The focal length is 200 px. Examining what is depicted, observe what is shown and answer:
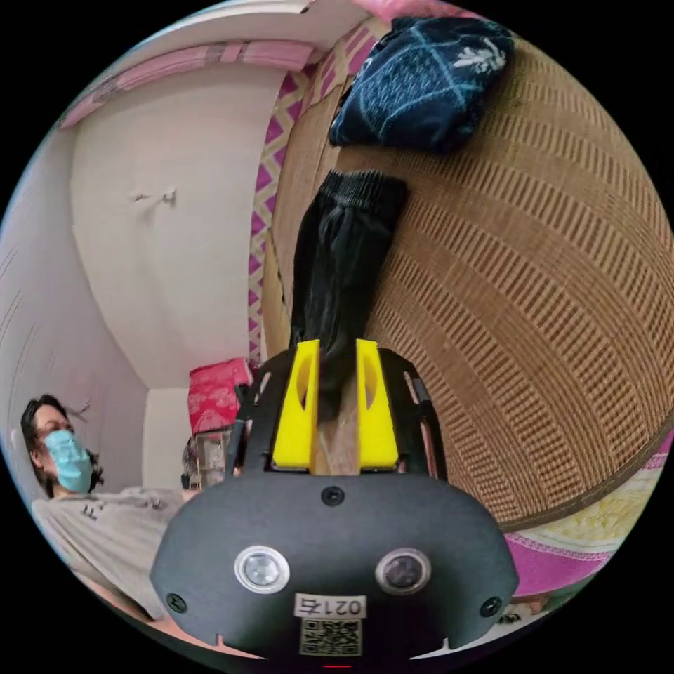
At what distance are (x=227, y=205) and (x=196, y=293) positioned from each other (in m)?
0.921

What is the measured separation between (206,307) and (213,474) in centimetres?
214.2

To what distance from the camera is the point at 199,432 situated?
203.3 centimetres

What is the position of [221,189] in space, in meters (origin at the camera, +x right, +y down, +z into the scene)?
(-0.849, -1.102, 1.010)

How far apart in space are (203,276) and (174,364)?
1564 millimetres

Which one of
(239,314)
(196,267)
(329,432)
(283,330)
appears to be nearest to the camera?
(329,432)

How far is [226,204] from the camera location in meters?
1.119

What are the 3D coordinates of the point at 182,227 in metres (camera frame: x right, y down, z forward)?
(-1.223, -0.903, 1.091)

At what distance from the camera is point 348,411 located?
0.378 meters

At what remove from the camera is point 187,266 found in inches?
53.86

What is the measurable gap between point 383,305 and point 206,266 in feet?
6.032

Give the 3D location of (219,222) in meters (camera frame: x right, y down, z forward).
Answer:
(-0.938, -0.940, 1.203)

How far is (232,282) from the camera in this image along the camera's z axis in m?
1.683

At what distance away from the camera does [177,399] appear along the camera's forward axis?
2507 millimetres

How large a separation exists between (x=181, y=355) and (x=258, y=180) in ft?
7.552

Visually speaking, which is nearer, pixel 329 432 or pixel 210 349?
pixel 329 432

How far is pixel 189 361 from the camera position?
229.4 cm

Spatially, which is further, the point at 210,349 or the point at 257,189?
the point at 210,349

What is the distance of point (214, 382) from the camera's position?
7.732ft

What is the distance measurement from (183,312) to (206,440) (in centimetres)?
176.0

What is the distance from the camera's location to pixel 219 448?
219.3 cm

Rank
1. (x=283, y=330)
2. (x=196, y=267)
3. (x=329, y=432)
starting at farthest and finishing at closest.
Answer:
(x=196, y=267) → (x=283, y=330) → (x=329, y=432)

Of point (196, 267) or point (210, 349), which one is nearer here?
point (196, 267)
